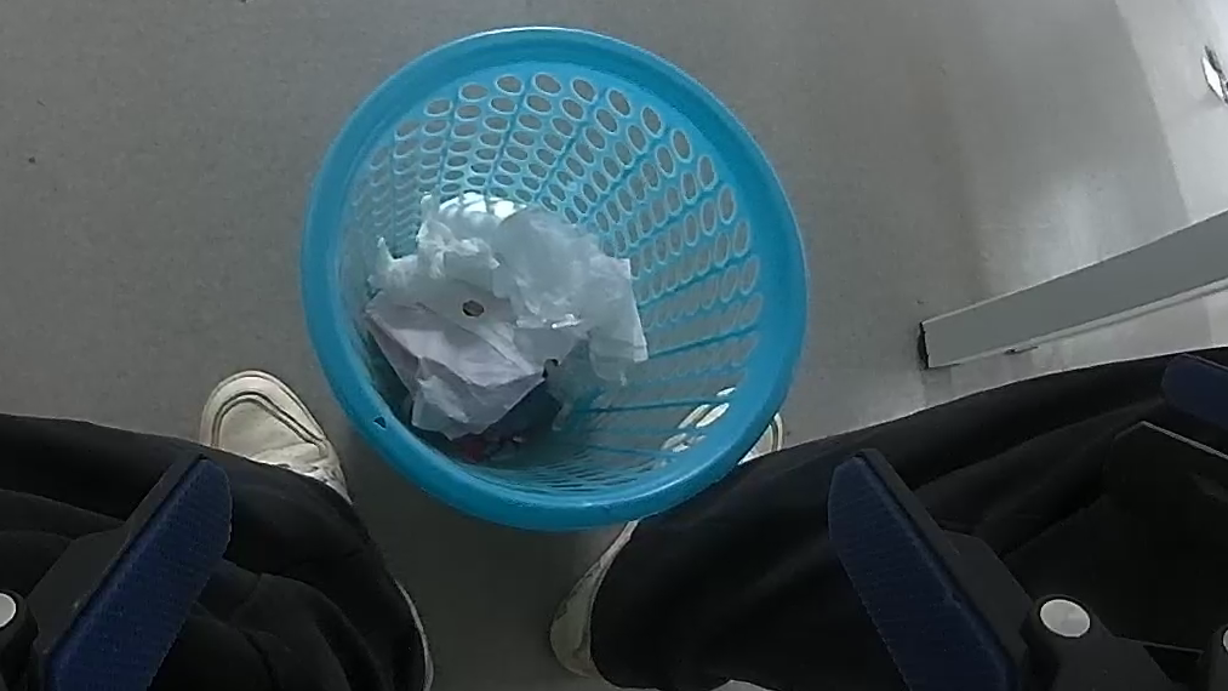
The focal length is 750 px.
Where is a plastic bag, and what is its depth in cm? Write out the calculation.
Position in the image: (501, 289)
Endpoints: (463, 196), (534, 387)
Apparent size = √((534 − 463)² + (387 − 196)²) = 204 px
Actual size ≈ 14.4 cm
Depth = focal length × actual size / apparent size = 750 × 14.4 / 204 = 52.9 cm
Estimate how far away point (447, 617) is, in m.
0.535
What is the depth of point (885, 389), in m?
0.694
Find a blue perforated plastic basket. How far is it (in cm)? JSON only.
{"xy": [581, 124], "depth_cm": 47.7}
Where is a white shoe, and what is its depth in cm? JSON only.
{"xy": [575, 617], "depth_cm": 51.9}
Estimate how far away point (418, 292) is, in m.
0.501
